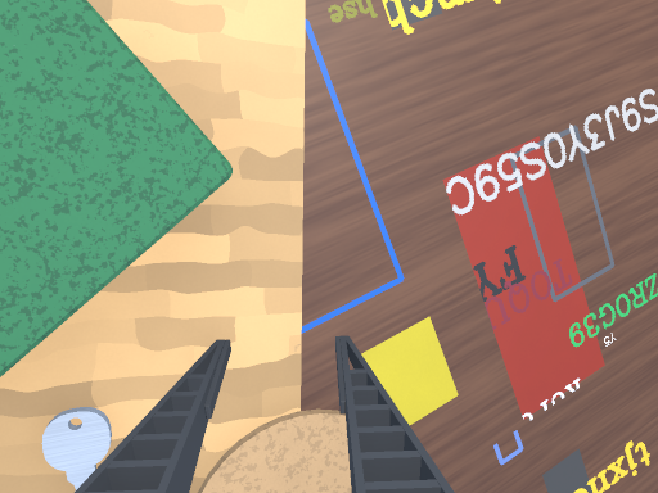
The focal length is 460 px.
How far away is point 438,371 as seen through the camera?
192 mm

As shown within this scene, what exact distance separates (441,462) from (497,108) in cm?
15.2

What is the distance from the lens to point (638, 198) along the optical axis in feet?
0.73

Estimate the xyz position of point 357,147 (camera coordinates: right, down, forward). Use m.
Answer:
(0.011, -0.038, 0.173)

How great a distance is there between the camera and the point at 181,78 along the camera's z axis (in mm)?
151

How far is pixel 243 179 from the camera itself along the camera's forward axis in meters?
0.16

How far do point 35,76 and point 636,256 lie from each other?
0.25 m

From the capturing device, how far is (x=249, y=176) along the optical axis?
0.527 feet

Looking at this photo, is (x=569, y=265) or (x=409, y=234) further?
(x=569, y=265)

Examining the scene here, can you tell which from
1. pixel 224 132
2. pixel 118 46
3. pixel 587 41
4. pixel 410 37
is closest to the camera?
pixel 118 46

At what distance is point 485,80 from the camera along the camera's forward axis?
0.19 metres

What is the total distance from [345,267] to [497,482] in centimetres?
12.5

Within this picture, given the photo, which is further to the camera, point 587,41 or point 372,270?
point 587,41

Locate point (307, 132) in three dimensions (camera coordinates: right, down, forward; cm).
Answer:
(-0.8, -4.1, 16.7)

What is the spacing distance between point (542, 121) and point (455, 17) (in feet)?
0.20

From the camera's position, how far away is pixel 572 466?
0.22 meters

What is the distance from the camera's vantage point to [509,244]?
0.655 feet
